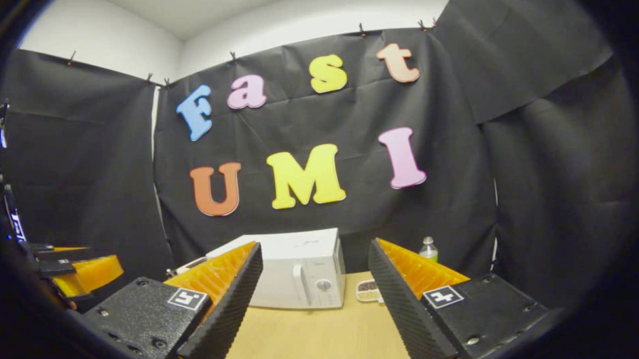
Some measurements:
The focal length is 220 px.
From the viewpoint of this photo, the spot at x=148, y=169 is 37.6 in away.
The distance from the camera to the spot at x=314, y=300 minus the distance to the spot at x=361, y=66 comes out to -15.2 in.
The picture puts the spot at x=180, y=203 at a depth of 39.3 in.
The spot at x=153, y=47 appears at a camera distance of 43.5 in.
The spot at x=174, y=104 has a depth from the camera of 40.2 in.
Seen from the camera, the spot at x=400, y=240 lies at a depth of 35.0 in.
